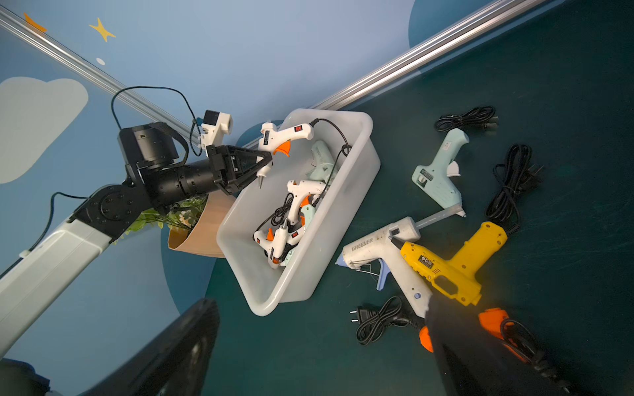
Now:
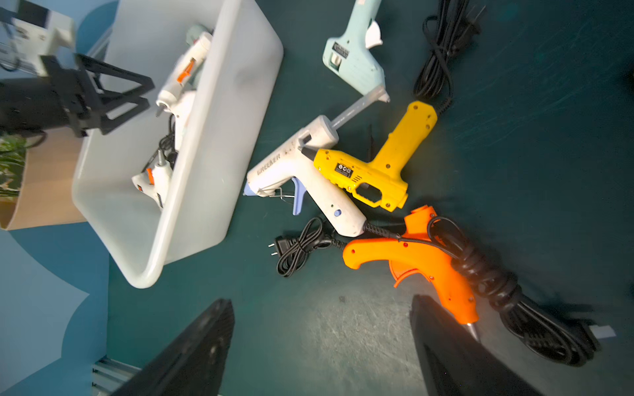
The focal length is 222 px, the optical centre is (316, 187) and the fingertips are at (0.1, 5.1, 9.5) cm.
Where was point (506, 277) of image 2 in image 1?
[584, 392]
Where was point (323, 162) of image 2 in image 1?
[408, 252]
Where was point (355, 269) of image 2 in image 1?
[431, 351]
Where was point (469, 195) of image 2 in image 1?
[541, 308]
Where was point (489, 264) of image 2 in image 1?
[562, 374]
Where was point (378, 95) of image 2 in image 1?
[457, 211]
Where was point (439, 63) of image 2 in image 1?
[507, 197]
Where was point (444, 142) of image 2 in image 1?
[515, 258]
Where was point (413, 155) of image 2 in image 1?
[486, 263]
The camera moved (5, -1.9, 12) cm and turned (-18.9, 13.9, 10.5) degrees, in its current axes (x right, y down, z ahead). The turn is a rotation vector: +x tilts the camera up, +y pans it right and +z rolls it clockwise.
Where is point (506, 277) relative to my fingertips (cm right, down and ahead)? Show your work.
Match in image 1: (584, 392)
Lens distortion: small, but non-square pixels can throw off triangulation
Depth by eye ~ 18.1 cm
Right of the camera ~ 15.5 cm
Down from the camera ~ 6.9 cm
From the fingertips = (right, down, depth) - fingertips = (15.5, 6.9, 18.1) - (0.1, 5.1, 9.5) = (15.4, 1.8, 8.6) cm
If I closed now, would that point be between the fingertips? no
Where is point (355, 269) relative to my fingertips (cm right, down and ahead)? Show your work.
Match in image 1: (431, 351)
Lens distortion: small, but non-square pixels can throw off triangulation
Depth by eye ~ 25.6 cm
Right of the camera ~ 4.4 cm
Down from the camera ~ 8.8 cm
From the fingertips = (right, down, depth) - fingertips = (4.4, 8.8, 25.6) - (0.1, 5.1, 9.5) = (4.3, 3.7, 16.1) cm
If I closed now, would that point be between the fingertips? no
